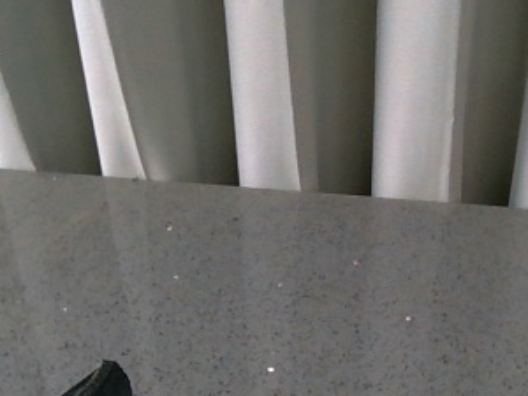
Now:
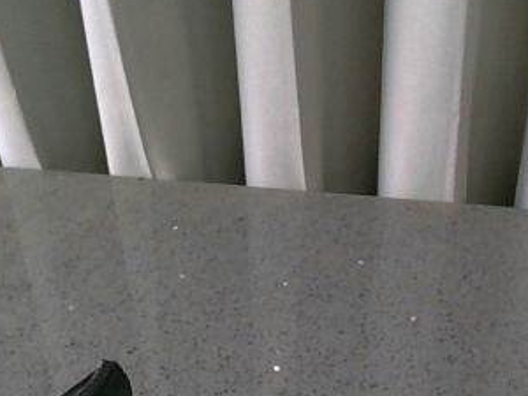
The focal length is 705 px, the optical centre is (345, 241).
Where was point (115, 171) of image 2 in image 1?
[108, 172]
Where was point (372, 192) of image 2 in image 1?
[366, 192]
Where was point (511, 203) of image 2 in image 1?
[505, 202]
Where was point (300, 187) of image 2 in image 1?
[294, 187]
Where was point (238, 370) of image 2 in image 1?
[232, 371]
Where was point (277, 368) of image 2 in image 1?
[271, 369]
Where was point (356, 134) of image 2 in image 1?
[350, 134]
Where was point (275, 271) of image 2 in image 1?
[269, 272]
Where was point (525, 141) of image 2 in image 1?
[519, 140]
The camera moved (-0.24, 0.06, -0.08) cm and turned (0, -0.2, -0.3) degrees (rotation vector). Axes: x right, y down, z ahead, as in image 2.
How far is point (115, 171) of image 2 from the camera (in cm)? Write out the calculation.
Same point in image 1: (108, 172)
Lens distortion: small
Without the rotation = (108, 172) rotated by (0, 0.2, 0.3) degrees = (111, 171)
Disparity in x = 111 - 115 = -4 px, too small to triangulate
Depth by eye ~ 69.6 cm
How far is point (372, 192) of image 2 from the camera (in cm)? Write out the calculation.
Same point in image 1: (366, 192)
Lens distortion: small
Without the rotation = (366, 192) rotated by (0, 0.2, 0.3) degrees = (369, 192)
Disparity in x = 369 - 372 = -3 px, too small to triangulate
Depth by eye ~ 71.1 cm
